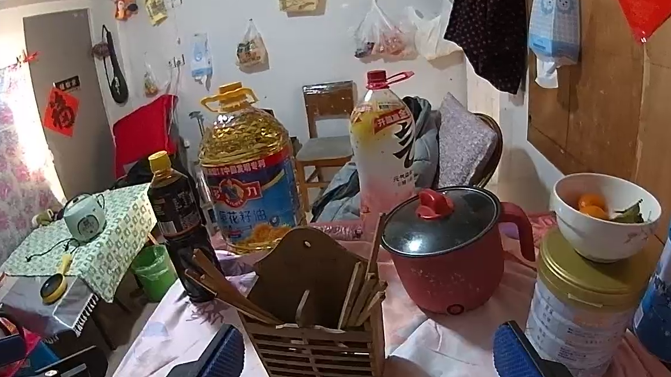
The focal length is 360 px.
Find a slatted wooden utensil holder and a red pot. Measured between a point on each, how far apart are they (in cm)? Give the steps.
Slatted wooden utensil holder: pixel (299, 353), depth ≈ 37.6 cm
Red pot: pixel (441, 238), depth ≈ 42.8 cm
Difference in the image plane ≈ 20.9 cm
Depth difference = 42.8 - 37.6 = 5.2 cm
Straight-line distance = √(difference in the image plane² + depth difference²) = √(20.9² + 5.2²) = 21.5 cm
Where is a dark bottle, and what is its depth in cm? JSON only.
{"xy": [170, 194], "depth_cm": 48.5}
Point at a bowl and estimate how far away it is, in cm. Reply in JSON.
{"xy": [601, 241], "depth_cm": 26.5}
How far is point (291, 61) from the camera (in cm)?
229.5
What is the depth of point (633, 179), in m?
0.558
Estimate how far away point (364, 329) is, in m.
0.341
